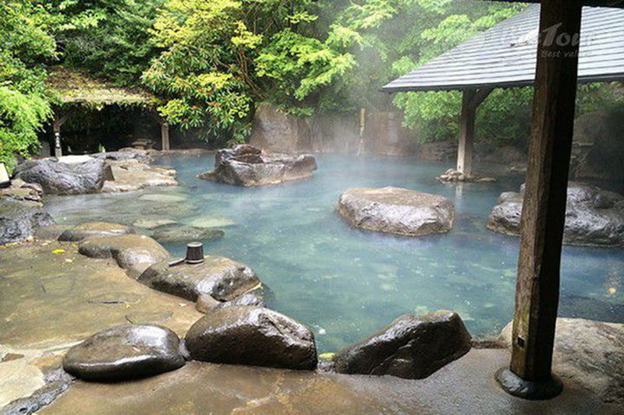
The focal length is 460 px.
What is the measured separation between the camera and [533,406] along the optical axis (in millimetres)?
2633

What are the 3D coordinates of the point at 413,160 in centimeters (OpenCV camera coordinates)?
(393, -181, 1762)

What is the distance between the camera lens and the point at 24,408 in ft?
8.30

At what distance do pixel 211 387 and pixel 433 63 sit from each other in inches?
431

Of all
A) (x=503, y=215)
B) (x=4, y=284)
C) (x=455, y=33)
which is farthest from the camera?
(x=455, y=33)

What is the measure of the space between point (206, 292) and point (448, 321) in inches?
92.1

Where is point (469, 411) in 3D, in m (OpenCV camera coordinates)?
(0.91, 1.18, 2.63)

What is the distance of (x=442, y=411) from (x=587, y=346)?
135 centimetres

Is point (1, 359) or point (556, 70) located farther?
point (1, 359)

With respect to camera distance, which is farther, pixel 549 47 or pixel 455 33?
pixel 455 33

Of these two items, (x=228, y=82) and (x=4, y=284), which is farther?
(x=228, y=82)

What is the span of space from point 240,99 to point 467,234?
12.9m

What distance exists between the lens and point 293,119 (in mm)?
18797

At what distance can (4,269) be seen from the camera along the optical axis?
499 centimetres

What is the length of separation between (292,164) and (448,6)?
27.1 feet

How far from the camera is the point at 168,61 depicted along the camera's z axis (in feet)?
56.9

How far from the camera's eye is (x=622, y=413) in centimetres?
259

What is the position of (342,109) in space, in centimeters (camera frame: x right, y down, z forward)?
(129, -421, 1955)

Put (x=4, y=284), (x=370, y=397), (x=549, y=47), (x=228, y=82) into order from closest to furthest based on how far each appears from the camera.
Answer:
(x=549, y=47)
(x=370, y=397)
(x=4, y=284)
(x=228, y=82)

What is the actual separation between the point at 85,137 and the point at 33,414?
731 inches

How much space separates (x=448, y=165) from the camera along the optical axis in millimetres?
16391

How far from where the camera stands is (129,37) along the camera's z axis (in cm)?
1839

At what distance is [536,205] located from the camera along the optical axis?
8.21 ft
